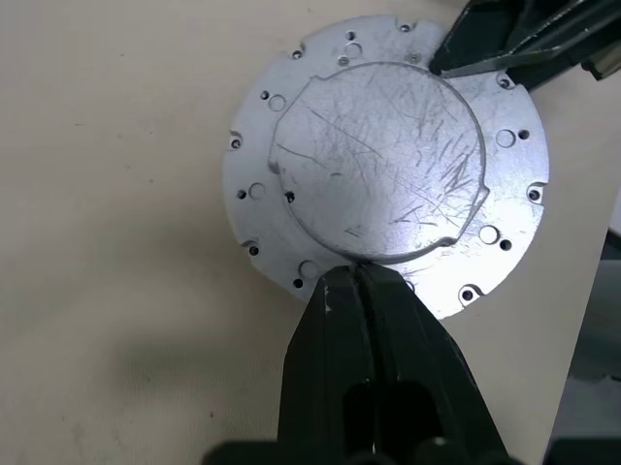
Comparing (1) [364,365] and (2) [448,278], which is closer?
(1) [364,365]

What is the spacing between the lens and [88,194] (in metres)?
0.13

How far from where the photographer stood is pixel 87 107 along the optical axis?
0.14m

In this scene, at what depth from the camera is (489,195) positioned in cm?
10.8

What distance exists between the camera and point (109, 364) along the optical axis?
109 millimetres

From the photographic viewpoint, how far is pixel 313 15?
182 millimetres

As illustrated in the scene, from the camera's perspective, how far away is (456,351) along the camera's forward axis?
0.07m

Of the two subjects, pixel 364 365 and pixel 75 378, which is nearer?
pixel 364 365

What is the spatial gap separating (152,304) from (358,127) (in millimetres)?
82

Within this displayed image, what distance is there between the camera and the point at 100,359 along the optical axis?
0.11 metres

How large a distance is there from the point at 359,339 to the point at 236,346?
0.197ft

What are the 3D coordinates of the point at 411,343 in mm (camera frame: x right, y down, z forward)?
(17, 19, 66)

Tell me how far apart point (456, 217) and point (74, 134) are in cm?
13.0

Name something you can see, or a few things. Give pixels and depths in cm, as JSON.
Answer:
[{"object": "motor housing", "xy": [388, 165], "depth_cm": 11.0}]

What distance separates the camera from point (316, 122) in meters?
0.11

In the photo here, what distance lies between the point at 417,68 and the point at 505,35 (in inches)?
1.03

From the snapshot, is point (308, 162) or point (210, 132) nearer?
point (308, 162)

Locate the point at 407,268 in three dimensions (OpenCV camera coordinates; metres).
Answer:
(0.026, 0.010, 0.106)
